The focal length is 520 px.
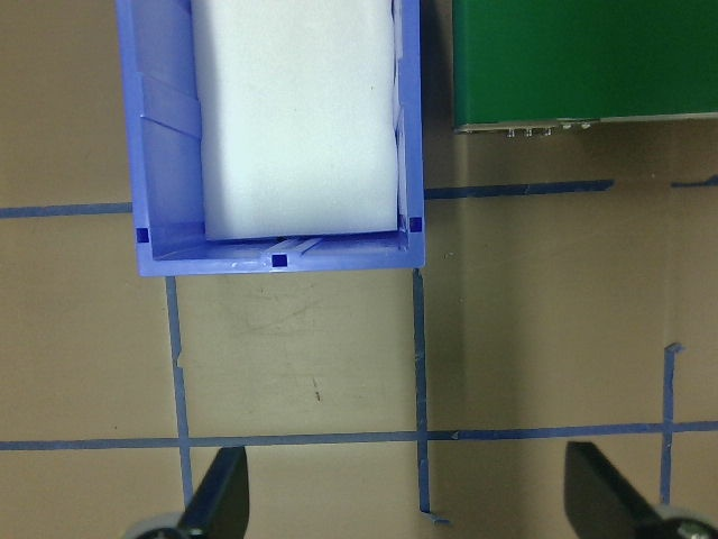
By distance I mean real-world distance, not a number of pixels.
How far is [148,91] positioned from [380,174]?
7.60 inches

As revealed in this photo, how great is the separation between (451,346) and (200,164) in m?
0.29

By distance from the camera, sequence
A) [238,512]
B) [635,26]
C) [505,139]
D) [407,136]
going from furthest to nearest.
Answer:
[505,139]
[635,26]
[407,136]
[238,512]

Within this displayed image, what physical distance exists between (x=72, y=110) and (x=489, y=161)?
0.40 m

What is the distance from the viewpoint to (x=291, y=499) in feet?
1.76

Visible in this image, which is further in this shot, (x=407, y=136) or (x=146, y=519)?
(x=146, y=519)

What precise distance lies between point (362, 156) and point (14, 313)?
385 mm

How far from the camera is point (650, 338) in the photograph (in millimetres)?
497

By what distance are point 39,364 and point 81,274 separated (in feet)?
0.35

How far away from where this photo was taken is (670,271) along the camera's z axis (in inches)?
19.18

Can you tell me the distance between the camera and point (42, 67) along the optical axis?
1.594 feet

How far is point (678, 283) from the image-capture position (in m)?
0.49

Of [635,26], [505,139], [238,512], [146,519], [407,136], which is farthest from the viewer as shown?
[146,519]

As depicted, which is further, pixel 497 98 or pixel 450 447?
pixel 450 447

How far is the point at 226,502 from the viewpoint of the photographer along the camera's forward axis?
12.0 cm

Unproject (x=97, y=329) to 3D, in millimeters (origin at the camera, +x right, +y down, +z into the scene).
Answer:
(-267, 59, 519)

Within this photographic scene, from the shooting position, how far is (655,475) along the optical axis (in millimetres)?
516

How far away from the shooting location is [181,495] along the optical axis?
541 mm

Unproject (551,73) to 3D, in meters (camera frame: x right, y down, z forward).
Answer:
(0.145, -0.152, 0.400)

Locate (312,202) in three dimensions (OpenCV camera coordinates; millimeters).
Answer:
(-45, -59, 458)

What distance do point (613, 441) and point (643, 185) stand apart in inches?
9.85

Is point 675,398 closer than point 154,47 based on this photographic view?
No

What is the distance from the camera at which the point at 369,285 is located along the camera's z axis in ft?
1.65
